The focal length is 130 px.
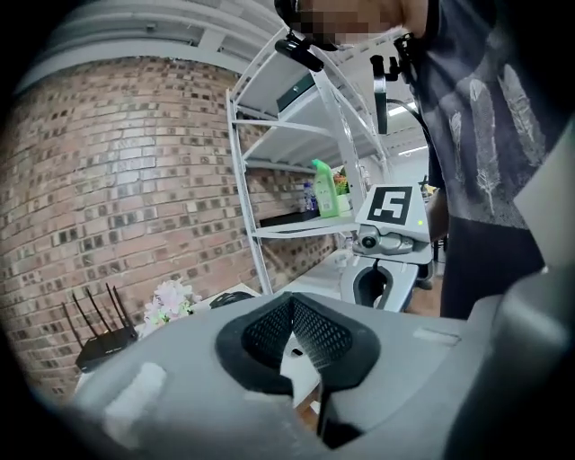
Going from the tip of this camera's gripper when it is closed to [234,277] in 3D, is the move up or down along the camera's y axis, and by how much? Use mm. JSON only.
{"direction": "down", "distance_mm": 214}

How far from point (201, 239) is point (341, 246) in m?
1.246

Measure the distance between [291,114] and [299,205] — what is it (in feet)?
2.300

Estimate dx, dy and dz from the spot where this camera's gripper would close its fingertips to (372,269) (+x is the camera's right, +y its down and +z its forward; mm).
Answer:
(92, -3, 32)

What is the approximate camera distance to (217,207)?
65.0cm

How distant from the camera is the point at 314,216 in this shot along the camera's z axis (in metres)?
0.595

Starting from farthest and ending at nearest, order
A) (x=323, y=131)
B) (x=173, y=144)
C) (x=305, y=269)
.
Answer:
(x=305, y=269), (x=173, y=144), (x=323, y=131)

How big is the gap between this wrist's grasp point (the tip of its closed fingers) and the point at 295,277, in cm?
91.4

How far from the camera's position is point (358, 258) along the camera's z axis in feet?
0.528

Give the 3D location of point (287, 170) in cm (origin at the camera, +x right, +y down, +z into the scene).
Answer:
(-0.9, -43.2, 97.5)

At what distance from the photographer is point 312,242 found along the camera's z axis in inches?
44.48

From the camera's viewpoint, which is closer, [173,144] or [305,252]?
[173,144]

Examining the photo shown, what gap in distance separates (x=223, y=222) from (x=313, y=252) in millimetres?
754

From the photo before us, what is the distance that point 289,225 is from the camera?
56.6cm

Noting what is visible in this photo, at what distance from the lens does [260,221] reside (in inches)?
28.89

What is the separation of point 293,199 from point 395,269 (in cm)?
93.8

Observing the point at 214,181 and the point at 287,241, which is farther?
the point at 287,241

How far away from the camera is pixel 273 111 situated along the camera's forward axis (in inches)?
32.28

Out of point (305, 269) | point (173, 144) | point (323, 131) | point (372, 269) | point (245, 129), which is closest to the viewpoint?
point (372, 269)

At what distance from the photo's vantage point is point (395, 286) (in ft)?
0.365

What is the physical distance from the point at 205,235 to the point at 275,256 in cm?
44.2

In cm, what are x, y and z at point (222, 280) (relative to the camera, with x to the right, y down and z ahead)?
(-33.9, 27.4, 63.5)

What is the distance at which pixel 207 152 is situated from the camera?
2.012 feet

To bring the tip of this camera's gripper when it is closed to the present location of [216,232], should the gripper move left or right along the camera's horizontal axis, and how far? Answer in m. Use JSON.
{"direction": "left", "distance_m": 0.371}

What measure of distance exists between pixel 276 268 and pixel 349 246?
0.747 m

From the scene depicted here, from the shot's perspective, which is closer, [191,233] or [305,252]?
[191,233]

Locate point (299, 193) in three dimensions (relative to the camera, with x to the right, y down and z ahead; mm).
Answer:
(92, -275, 1074)
